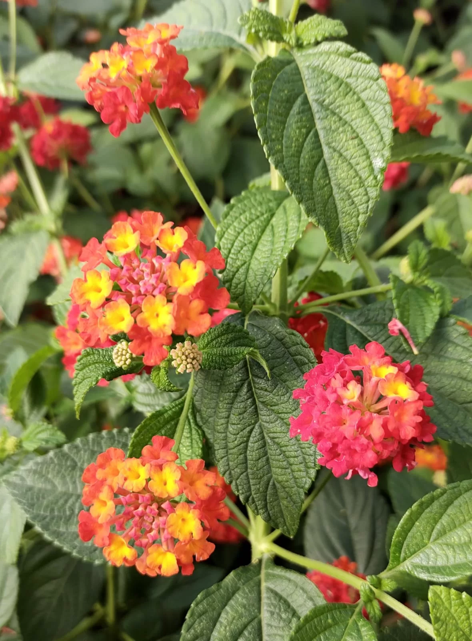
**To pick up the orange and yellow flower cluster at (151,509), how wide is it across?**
Approximately 35 mm.

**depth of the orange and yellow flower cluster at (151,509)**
Approximately 209 mm.

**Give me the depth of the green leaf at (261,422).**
Approximately 226 mm.

